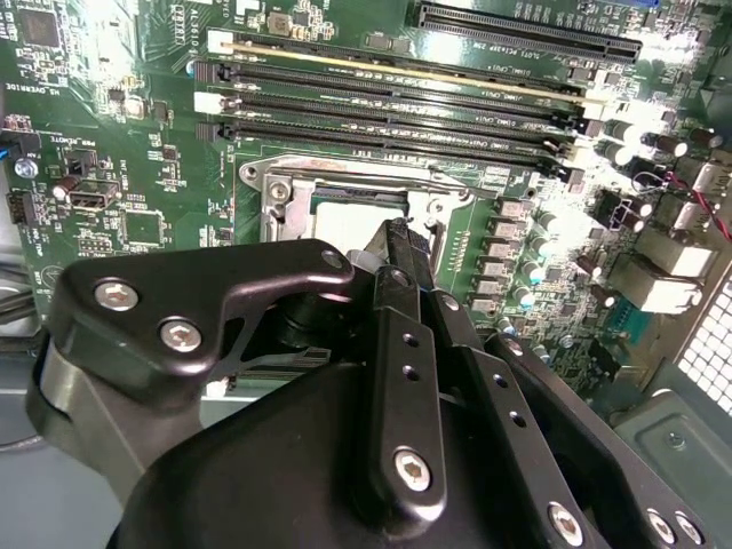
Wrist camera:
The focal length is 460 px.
Who's closer to the camera, point 172,128 or point 358,480?
Answer:
point 358,480
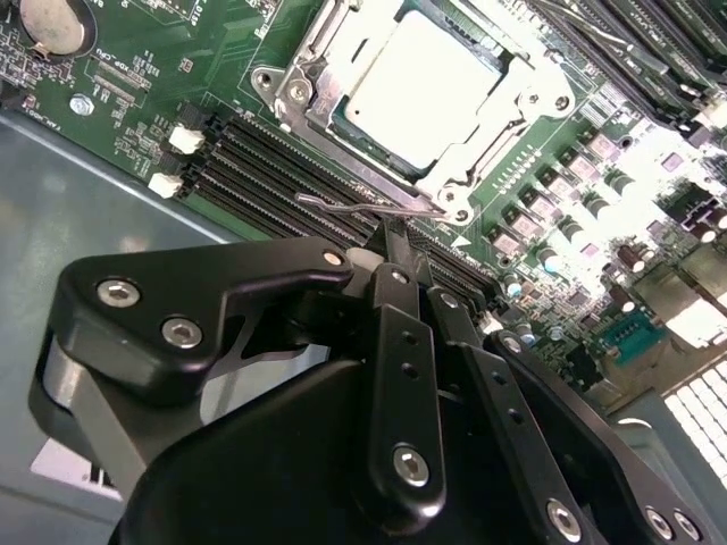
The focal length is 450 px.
Who's closer to the camera, point 510,70 or point 144,462?
Answer:
point 144,462
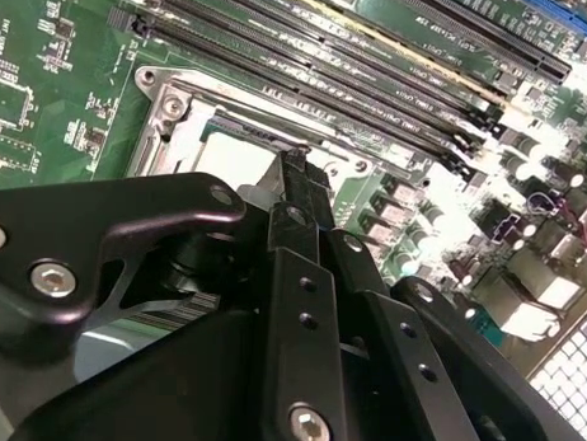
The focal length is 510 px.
Who's closer to the camera, point 530,285 or point 56,164?
Answer:
point 56,164
